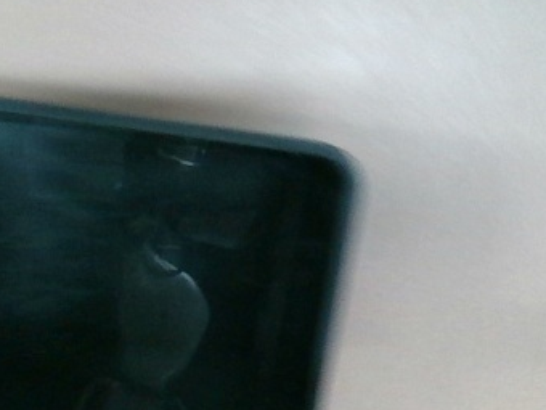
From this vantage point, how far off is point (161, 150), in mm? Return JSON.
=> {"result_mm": 277}
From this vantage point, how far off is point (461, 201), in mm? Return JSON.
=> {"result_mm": 286}
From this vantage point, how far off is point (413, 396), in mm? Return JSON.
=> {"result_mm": 304}
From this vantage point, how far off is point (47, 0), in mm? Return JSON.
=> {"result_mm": 263}
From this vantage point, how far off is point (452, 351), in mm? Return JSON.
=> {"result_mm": 300}
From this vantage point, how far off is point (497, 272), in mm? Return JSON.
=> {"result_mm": 293}
